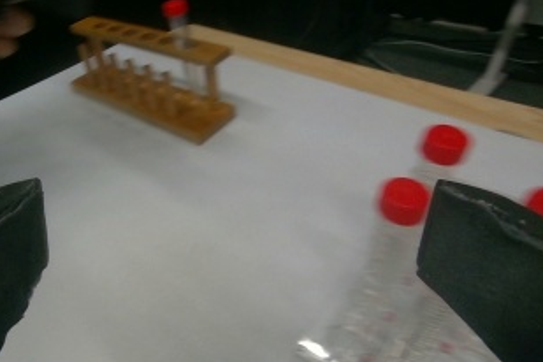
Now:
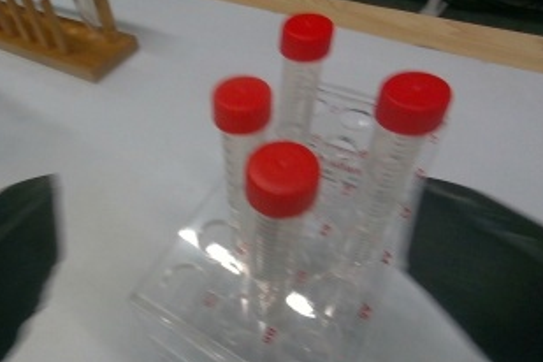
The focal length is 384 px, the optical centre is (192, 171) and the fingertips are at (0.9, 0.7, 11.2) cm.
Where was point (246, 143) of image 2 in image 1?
[406, 231]
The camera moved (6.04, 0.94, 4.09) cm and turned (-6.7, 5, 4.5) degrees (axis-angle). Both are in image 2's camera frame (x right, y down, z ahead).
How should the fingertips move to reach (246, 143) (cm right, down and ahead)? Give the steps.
Match in image 1: (406, 231)
Lens distortion: small
Corrected for the turn = (406, 231) rotated by (6.7, -5, -4.5) degrees = (364, 169)
Shift in x = 364 − 246 = 118 px
Pixels from centre = 364 − 192 = 172 px
Depth = (focal length × move right − pixels from centre × move ahead) / shift = (384 × 6.04 − 172 × 4.09) / 118 = (2319.36 − 703.48) / 118 = 1615.88 / 118 = 13.7 cm
Right of the camera = (x − centre x) × depth / focal length = (246 − 192) × 13.7 / 384 = 1.9 cm
Down from the camera = (y − centre y) × depth / focal length = (143 − 171) × 13.7 / 384 = -1.0 cm
Offset = (right, down, depth) − fingertips = (1.9, -1.0, 13.7) − (0.9, 0.7, 11.2) = (1.0, -1.7, 2.5) cm
Between the fingers? no
